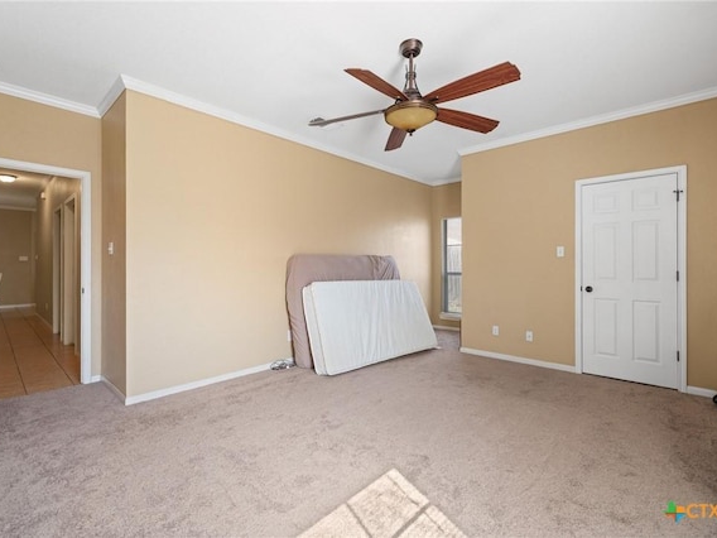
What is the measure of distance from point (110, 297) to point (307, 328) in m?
1.89

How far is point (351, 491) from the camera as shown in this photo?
187 cm

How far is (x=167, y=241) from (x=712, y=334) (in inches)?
193

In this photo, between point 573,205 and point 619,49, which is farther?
point 573,205

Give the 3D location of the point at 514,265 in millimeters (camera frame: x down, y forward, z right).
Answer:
(-37, 4372, 1893)

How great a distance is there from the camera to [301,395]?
324 cm

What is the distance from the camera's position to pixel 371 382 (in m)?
3.61

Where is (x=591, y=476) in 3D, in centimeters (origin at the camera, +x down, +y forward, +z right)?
(114, 197, 128)

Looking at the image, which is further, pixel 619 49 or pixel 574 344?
pixel 574 344

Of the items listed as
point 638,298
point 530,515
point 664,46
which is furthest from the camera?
point 638,298

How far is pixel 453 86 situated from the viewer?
224 cm

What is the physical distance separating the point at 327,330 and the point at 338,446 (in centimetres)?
175

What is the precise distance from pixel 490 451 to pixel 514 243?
9.15 ft

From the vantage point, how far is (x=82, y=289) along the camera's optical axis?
362 cm

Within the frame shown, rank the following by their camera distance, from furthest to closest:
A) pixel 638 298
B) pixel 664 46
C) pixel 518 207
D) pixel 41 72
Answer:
pixel 518 207
pixel 638 298
pixel 41 72
pixel 664 46

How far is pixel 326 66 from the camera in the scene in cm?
284

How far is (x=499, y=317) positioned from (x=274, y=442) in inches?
125

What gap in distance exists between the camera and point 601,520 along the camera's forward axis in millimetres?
1635

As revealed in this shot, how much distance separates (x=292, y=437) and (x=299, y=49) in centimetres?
271

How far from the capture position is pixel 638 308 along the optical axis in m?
3.53

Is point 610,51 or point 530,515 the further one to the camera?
point 610,51

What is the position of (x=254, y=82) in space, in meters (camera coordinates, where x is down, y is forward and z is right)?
(-1.58, 3.12, -0.88)

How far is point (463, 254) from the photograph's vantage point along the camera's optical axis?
4.81 m
